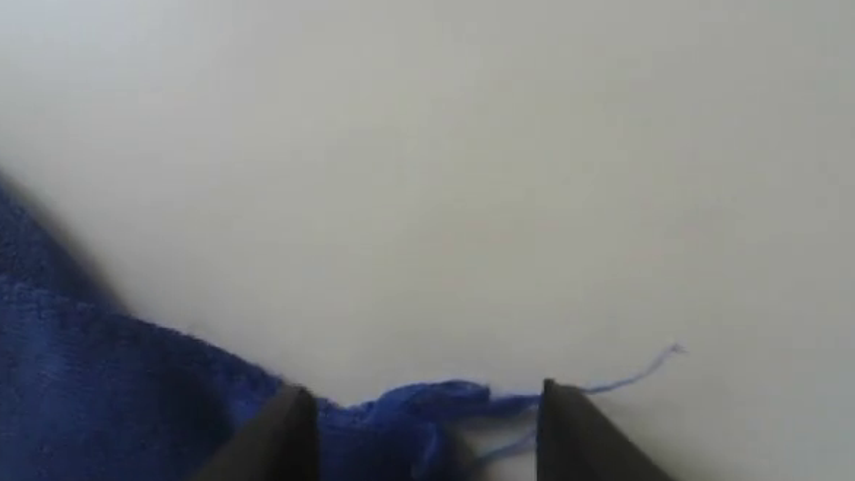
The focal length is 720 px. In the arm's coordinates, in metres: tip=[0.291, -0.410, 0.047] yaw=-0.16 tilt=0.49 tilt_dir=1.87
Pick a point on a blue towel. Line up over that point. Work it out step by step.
Blue towel: pixel (83, 438)
Where the gripper would land: (441, 424)
Offset right in the image ≈ -0.068 m
Offset up in the image ≈ -0.004 m
Image right, in the arm's axes = (cos(yaw), sin(yaw)) = (cos(-0.16), sin(-0.16)) = (0.987, -0.159)
Image up, in the arm's axes = (-sin(yaw), cos(yaw)) = (0.159, 0.987)
Move = offset right × image right + offset up × image up = -0.068 × (0.987, -0.159) + (-0.004) × (0.159, 0.987) = (-0.068, 0.007) m
New position = tip + move = (0.291, -0.410) + (-0.068, 0.007) = (0.223, -0.403) m
Distance to move = √((-0.068)² + 0.007²) = 0.068 m
Lined up to begin with (within 0.02 m)? 0.068 ≥ 0.02, so no
